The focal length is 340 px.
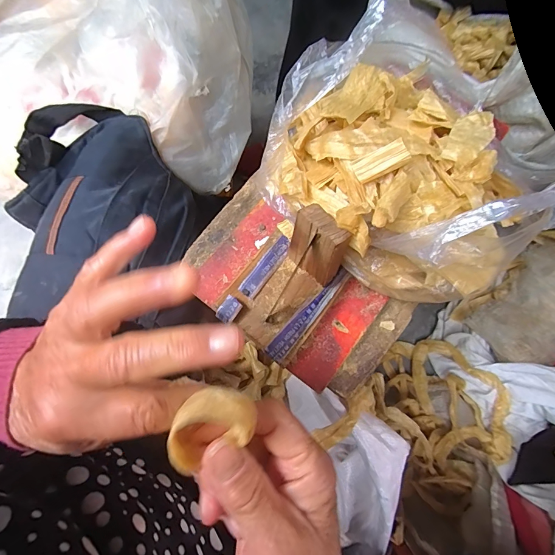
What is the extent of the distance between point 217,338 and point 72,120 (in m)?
0.436

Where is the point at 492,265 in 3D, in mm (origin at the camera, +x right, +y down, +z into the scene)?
(179, -10, 289)

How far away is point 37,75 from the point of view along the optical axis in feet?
1.392

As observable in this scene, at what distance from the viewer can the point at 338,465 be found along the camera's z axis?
0.426m

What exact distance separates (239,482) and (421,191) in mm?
235

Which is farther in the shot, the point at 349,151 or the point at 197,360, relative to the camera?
the point at 349,151

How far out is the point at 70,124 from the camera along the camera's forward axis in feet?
1.421

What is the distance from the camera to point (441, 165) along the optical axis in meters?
0.275

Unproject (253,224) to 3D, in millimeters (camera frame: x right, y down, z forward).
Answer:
(-26, -57, 364)

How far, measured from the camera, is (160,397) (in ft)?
0.555

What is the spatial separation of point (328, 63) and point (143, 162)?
26.4cm

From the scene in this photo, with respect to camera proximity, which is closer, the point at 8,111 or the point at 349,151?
the point at 349,151

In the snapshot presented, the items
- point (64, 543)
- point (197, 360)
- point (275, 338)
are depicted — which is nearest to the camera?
point (197, 360)

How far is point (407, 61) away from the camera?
29.8cm

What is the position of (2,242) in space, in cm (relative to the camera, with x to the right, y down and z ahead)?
(-70.1, -9.0, 86.0)

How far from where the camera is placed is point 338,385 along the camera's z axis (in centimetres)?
33.2

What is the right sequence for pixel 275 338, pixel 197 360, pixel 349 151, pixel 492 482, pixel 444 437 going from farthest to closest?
pixel 444 437 → pixel 492 482 → pixel 275 338 → pixel 349 151 → pixel 197 360

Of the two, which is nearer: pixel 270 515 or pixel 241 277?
pixel 270 515

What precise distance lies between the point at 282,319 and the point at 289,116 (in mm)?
173

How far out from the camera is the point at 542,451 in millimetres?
576

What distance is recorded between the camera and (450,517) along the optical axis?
1.990ft

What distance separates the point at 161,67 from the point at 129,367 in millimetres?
445

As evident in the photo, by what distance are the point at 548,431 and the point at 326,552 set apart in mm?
633
